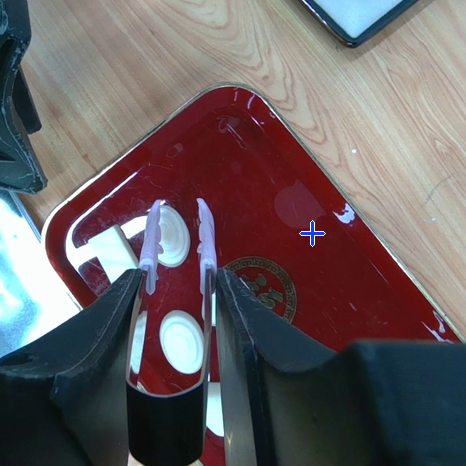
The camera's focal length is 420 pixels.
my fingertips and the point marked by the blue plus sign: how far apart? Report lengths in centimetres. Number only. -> 14.4
